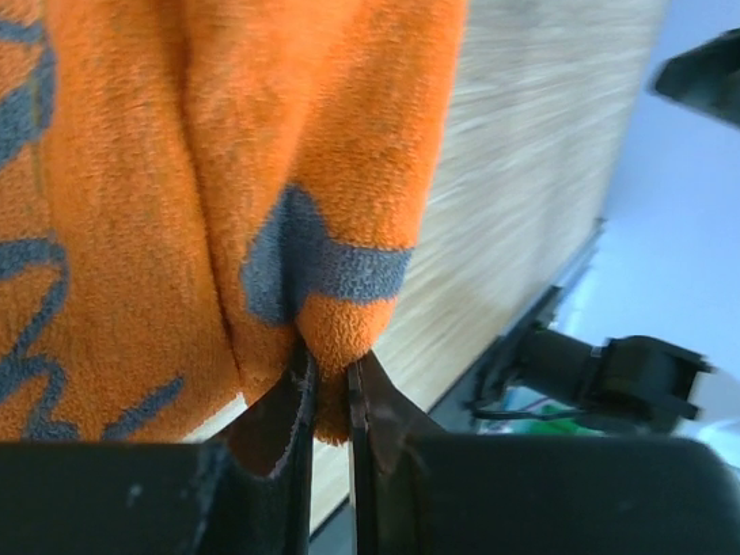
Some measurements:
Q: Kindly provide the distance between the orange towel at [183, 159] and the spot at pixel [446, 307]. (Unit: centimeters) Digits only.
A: 23.4
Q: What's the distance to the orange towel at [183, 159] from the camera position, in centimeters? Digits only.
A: 11.7
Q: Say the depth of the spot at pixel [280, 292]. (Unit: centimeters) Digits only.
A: 13.6
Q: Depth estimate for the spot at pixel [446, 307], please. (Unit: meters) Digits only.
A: 0.330
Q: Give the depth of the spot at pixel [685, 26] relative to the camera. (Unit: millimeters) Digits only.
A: 599
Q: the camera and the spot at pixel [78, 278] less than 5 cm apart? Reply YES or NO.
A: NO.
